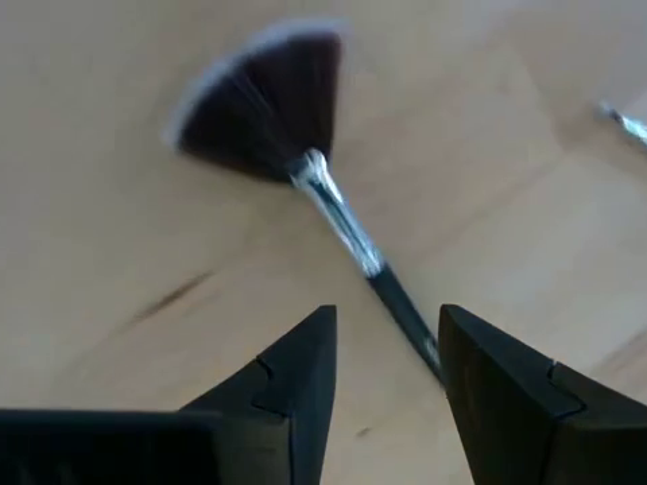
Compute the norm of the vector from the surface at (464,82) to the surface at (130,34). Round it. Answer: 9 centimeters
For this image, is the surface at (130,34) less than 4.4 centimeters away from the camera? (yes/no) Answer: No
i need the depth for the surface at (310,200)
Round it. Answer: 13 centimeters
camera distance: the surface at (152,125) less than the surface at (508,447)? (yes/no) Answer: No
